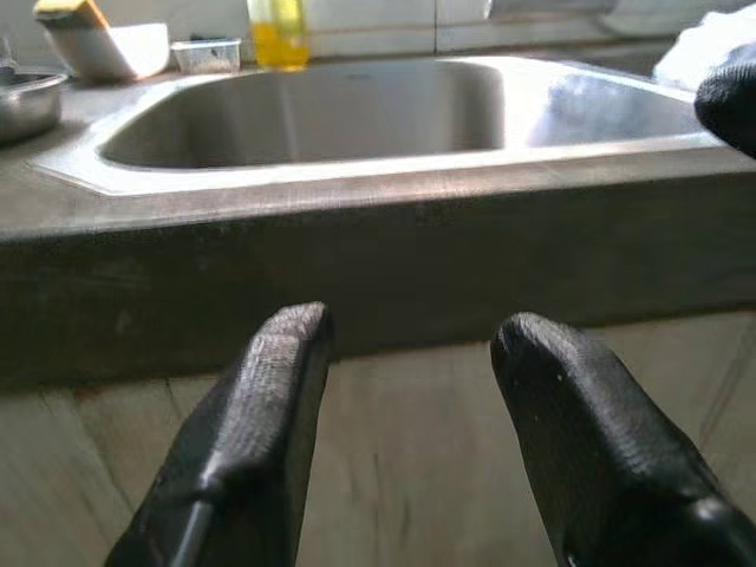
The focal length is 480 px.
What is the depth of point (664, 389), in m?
0.282
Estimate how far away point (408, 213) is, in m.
0.187
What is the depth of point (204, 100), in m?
0.526
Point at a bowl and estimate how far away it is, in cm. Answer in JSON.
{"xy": [126, 52], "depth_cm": 53.1}
